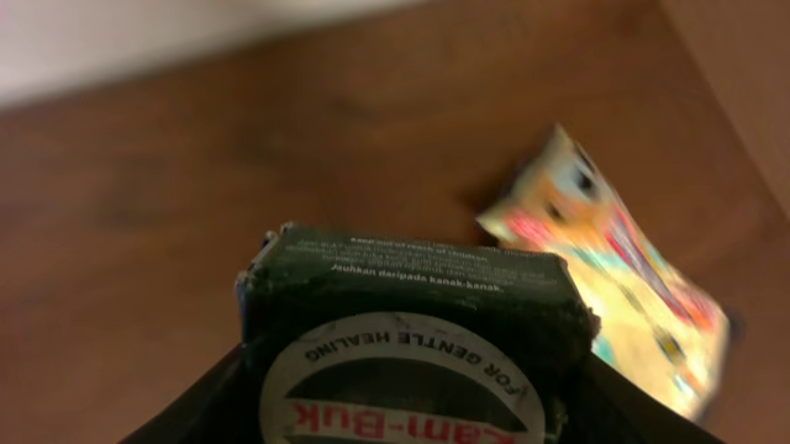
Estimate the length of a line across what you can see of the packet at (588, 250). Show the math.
Actual span ~ 20.8 cm
Edge pixels: (521, 174), (713, 391)
Span in the image = sqrt((713 - 521)**2 + (391 - 174)**2) = 290 px
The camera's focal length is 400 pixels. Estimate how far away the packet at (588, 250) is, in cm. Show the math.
Depth = focal length * actual span / span in the image = 400 * 20.8 / 290 = 28.7 cm
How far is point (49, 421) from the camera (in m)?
0.23
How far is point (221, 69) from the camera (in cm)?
29.4
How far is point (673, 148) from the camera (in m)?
0.39
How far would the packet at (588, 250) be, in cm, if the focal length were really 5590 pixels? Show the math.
Depth = focal length * actual span / span in the image = 5590 * 20.8 / 290 = 400.9 cm
